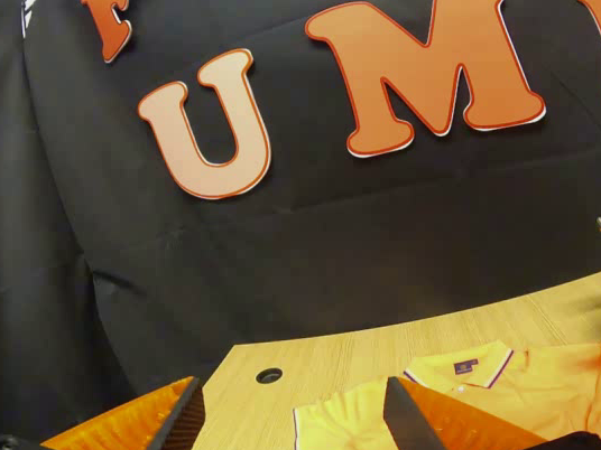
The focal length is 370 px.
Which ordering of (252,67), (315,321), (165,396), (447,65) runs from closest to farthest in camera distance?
(165,396), (447,65), (252,67), (315,321)

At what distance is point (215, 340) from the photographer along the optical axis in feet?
2.879

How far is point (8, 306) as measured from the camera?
0.631 m

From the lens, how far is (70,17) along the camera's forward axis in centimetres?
70.8

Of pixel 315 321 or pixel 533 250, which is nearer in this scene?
pixel 533 250

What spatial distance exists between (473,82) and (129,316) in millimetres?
1045

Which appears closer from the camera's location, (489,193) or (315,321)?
(489,193)

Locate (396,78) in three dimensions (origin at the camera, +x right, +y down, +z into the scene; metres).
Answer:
(0.173, -0.298, 0.579)

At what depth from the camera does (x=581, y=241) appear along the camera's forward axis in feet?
1.952

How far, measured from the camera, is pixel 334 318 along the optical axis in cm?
79.2

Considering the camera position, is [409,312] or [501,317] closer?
[501,317]

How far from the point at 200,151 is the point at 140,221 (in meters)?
0.268

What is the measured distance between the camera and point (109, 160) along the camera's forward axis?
31.91 inches

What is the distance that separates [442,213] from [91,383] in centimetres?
97.9

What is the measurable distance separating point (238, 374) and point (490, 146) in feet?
2.419

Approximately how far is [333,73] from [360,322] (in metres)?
0.604

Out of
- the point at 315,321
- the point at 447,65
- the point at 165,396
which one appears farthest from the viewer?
the point at 315,321

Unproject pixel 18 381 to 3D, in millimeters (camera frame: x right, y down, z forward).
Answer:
(-669, 420, 575)

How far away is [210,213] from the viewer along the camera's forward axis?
0.775 m

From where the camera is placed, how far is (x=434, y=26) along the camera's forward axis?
0.522 m

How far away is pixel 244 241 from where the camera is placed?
77.5 centimetres

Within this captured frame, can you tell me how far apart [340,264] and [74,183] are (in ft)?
2.477

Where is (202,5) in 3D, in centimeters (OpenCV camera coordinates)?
(-20.9, -54.9, 62.4)
